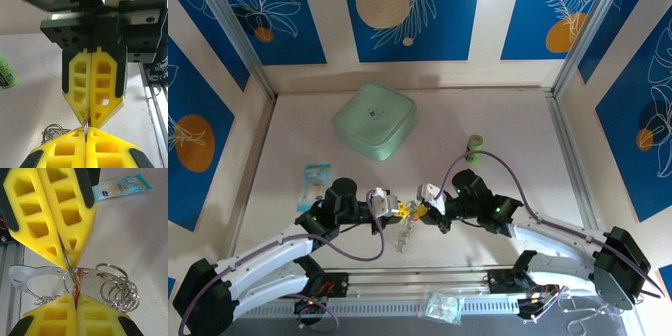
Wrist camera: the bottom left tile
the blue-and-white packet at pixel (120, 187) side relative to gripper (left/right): right
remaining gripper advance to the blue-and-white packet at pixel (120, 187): 0.367 metres
